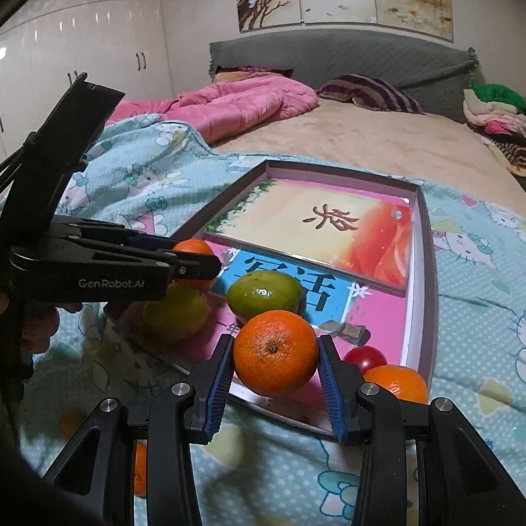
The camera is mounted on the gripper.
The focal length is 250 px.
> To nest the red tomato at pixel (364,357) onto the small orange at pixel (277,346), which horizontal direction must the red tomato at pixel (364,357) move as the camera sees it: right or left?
Left.
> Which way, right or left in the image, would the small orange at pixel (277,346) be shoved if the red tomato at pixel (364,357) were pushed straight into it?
Left.
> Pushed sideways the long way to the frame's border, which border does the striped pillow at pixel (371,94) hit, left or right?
Left.
